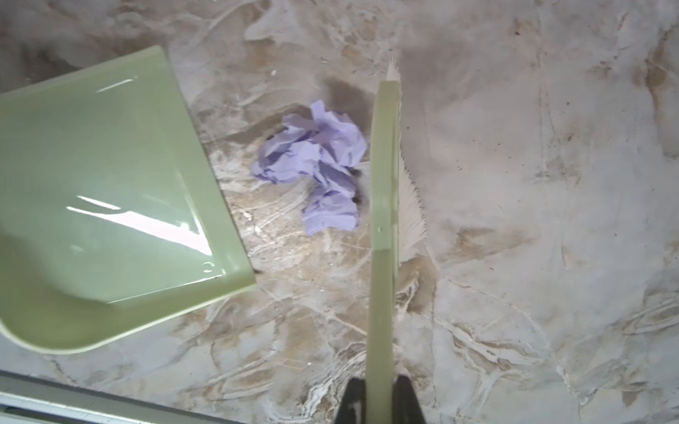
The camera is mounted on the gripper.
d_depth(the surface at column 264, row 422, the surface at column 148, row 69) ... 91 mm
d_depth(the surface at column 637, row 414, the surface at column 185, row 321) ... 54 mm
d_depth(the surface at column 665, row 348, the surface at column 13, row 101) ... 80 mm
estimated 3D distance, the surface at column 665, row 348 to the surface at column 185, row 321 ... 381 mm
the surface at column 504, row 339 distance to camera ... 254 mm
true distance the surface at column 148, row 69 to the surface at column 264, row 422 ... 239 mm
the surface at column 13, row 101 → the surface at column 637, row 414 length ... 502 mm
